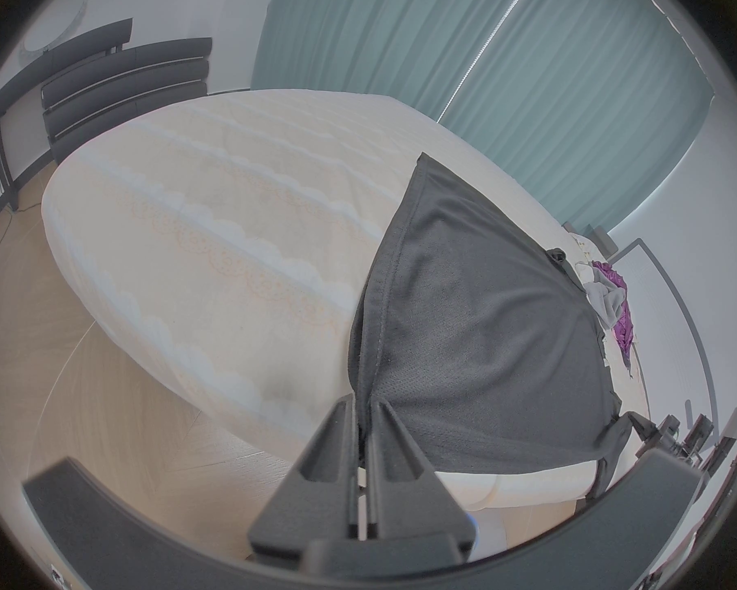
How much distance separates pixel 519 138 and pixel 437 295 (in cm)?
169.5

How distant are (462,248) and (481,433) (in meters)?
0.17

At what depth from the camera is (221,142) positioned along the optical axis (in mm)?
163

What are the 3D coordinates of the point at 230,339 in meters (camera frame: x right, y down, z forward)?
(-0.072, 0.024, 0.096)

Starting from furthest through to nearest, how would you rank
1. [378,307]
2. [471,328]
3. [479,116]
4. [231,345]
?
[479,116], [471,328], [378,307], [231,345]

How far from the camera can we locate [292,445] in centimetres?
9.6

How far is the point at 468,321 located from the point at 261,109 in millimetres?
415

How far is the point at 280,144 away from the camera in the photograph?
0.661 feet

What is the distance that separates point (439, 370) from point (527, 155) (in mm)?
1774

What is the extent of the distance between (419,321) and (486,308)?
0.08 metres

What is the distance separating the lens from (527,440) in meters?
0.12

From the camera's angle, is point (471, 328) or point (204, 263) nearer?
point (204, 263)

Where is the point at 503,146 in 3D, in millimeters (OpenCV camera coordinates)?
(946, -1027, 1118)

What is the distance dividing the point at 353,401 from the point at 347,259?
0.10 meters

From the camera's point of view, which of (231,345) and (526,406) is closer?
(231,345)

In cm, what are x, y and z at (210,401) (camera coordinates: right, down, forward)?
(-8.5, 5.8, 9.0)

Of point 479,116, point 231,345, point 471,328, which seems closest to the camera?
point 231,345

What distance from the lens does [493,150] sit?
1170 millimetres

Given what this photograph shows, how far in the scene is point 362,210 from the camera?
18.6 cm

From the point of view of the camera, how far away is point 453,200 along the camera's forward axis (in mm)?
256

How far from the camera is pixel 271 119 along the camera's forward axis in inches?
9.18

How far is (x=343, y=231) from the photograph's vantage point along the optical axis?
6.36 inches
